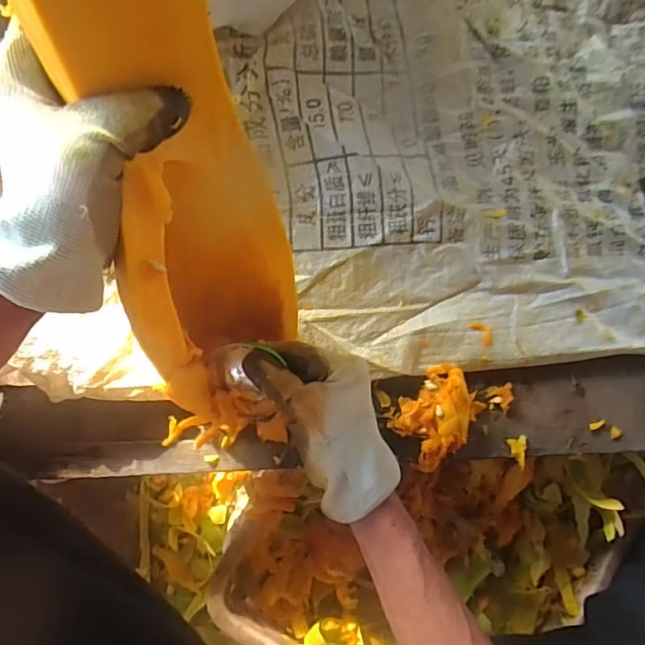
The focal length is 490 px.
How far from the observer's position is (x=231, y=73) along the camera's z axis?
0.430 metres

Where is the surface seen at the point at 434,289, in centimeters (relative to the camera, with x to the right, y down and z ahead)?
(10.1, -2.9, 43.4)

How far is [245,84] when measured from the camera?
42.6 centimetres

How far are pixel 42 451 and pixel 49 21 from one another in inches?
12.06

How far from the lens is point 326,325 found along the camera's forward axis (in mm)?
419

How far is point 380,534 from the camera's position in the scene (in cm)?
31.1

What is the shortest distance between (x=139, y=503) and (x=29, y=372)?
0.419 meters

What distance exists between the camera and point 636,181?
0.465m

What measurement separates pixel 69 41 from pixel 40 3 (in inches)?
0.56

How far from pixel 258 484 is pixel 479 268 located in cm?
28.5

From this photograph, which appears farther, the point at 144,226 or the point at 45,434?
the point at 45,434

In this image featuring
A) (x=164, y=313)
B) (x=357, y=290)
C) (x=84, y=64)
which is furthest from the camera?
(x=357, y=290)

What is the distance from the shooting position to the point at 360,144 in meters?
0.438

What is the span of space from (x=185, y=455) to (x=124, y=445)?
48 mm

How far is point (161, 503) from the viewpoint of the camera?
698 millimetres

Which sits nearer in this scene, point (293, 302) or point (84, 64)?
point (84, 64)

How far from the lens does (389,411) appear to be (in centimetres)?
42.0

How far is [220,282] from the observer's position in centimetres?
36.5

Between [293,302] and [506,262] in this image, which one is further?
[506,262]

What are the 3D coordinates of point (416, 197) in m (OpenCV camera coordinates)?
(0.084, -0.110, 0.433)

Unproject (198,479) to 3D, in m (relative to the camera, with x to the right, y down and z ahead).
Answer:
(-0.179, 0.230, 0.708)

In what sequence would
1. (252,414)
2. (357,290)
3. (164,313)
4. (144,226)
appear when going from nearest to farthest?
1. (144,226)
2. (164,313)
3. (252,414)
4. (357,290)

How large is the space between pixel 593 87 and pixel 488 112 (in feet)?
0.353
